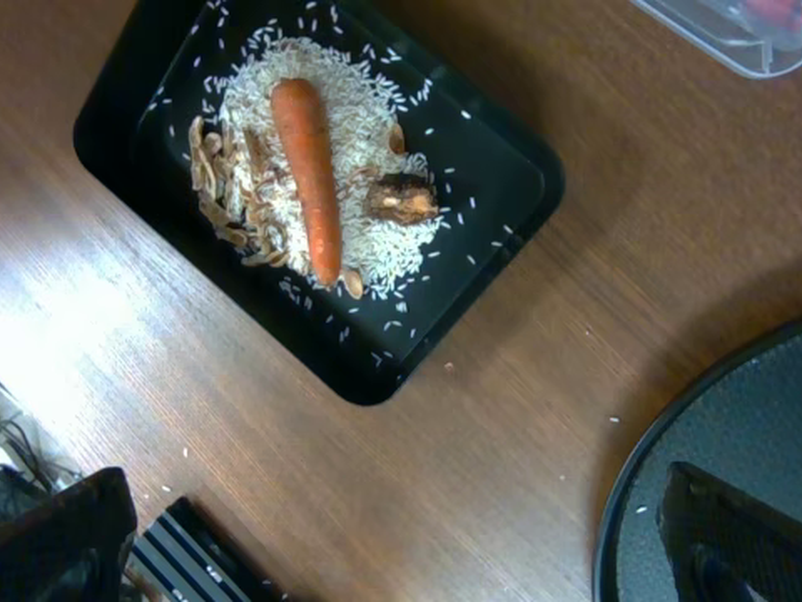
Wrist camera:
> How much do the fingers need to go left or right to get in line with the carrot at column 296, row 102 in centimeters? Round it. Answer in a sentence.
The arm's lateral step to align the jaws with the carrot is 6 centimetres to the left.
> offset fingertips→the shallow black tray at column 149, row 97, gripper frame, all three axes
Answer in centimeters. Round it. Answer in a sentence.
The three-part move needed to put the fingertips on the shallow black tray at column 149, row 97 is 17 centimetres to the left, 4 centimetres up and 32 centimetres forward.
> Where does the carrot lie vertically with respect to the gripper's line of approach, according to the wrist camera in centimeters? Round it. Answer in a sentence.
To line the gripper up with the carrot in its own frame, it must move 4 centimetres up.
